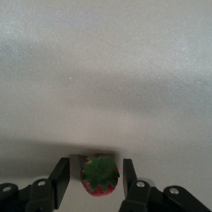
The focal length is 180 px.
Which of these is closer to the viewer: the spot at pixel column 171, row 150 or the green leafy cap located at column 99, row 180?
The green leafy cap located at column 99, row 180 is nearer the lens.

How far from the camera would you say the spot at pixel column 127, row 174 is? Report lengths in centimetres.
About 13.3 centimetres.

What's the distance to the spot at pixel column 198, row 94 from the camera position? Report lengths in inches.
It's about 6.3 inches away.

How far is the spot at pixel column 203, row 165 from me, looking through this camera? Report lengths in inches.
I'd say 6.9 inches.

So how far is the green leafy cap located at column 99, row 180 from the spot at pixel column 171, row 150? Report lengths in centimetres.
roughly 7.2 centimetres

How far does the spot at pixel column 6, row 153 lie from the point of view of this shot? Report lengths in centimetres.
That's 15.5 centimetres.

